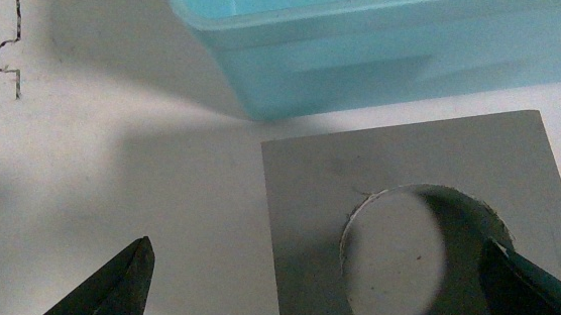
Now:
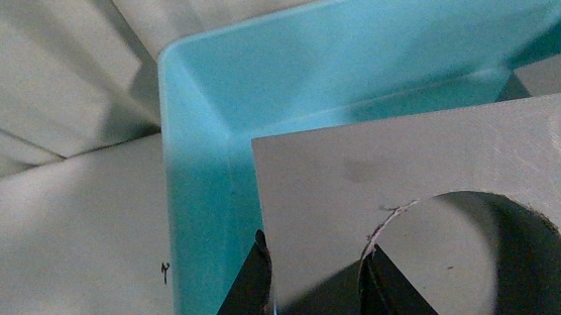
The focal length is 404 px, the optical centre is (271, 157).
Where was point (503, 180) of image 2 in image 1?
moved
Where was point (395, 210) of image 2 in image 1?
moved
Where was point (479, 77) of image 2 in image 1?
out of view
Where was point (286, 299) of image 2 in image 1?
moved
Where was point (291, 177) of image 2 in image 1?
moved
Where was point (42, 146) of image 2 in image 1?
out of view
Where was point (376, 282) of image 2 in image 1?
on the gripper
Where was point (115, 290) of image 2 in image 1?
out of view
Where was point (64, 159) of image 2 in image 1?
out of view
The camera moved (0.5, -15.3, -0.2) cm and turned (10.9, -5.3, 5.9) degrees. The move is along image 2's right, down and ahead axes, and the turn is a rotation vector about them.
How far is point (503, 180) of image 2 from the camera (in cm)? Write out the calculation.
Same point in image 1: it moved, so can't triangulate
Depth ≈ 9.1 cm
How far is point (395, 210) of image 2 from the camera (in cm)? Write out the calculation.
Same point in image 1: it moved, so can't triangulate
Depth ≈ 8.9 cm
